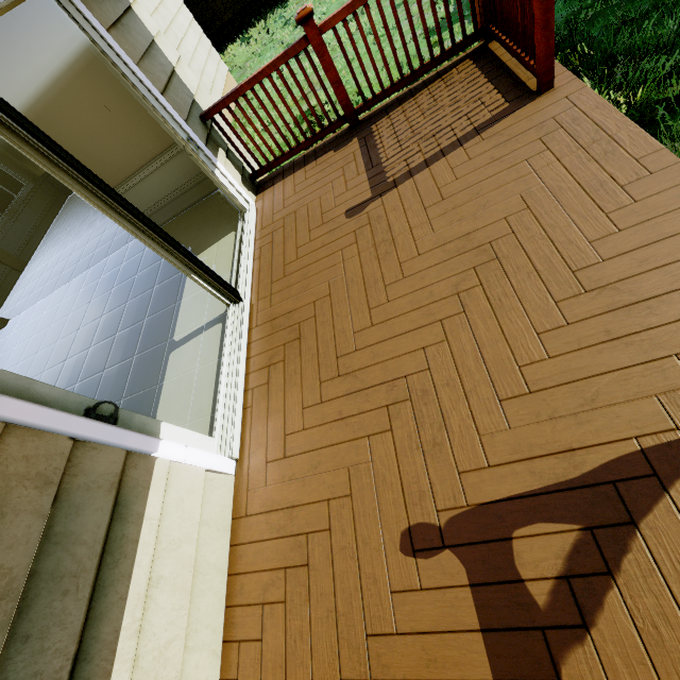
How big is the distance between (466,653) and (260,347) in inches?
83.8

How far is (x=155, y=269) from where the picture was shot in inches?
173

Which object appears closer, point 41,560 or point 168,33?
point 41,560

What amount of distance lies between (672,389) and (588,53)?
3.10m

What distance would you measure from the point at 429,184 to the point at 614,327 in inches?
66.4

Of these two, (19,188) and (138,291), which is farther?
(19,188)

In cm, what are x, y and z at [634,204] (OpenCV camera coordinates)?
(158, -72, 182)

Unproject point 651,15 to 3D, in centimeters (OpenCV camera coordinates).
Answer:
(257, -267, 280)

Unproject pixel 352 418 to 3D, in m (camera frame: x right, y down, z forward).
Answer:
(0.07, 0.47, 2.03)

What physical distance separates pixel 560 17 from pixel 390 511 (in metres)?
4.89

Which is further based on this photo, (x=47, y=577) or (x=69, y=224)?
(x=69, y=224)

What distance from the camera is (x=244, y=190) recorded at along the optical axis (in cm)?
384

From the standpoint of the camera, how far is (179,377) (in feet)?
10.0

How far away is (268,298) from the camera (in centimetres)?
297

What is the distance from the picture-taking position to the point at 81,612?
1312 millimetres

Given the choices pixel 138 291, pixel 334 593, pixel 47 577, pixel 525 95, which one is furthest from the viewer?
pixel 138 291

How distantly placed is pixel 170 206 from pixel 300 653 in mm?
5152

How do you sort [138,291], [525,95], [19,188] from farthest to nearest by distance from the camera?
1. [19,188]
2. [138,291]
3. [525,95]

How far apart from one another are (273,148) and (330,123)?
6.65 feet

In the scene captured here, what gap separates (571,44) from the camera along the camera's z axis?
3160 mm

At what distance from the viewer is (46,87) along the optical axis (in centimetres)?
359

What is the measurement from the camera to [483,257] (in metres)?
2.11

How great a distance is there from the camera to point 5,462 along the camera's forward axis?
1275 millimetres
